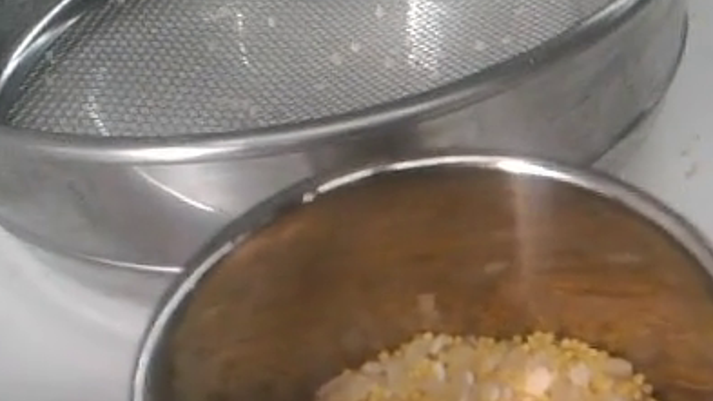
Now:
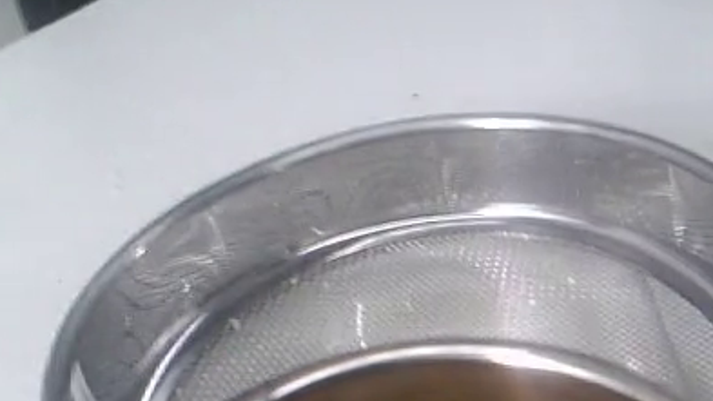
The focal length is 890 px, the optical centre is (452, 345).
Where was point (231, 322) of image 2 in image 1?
out of view
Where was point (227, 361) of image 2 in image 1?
[108, 32]
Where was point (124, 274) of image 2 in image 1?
out of view
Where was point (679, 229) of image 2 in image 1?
out of view
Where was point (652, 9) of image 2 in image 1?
out of view
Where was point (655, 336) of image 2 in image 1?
[564, 1]
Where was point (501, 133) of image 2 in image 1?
out of view
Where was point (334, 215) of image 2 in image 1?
out of view
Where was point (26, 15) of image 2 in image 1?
out of view
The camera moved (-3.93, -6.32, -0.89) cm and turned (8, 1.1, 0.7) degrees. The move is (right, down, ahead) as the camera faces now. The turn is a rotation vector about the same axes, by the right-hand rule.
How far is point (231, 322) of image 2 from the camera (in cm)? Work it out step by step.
Same point in image 1: out of view, so can't triangulate
Depth by eye ≈ 31.7 cm
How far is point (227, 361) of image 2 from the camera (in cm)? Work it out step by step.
Same point in image 1: (108, 32)
Lens distortion: small
Corrected for the turn = (108, 32) rotated by (-8, -1.1, -0.7) degrees = (99, 168)
Shift in y = 168 − 361 = -193 px
Pixels from centre = 168 − 345 = -177 px
Depth = (focal length × move down − pixels from centre × move ahead) / shift = (890 × (-6.32) − (-177) × (-0.89)) / (-193) = (-5624.8 − 157.53) / (-193) = -5782.33 / (-193) = 30.0 cm
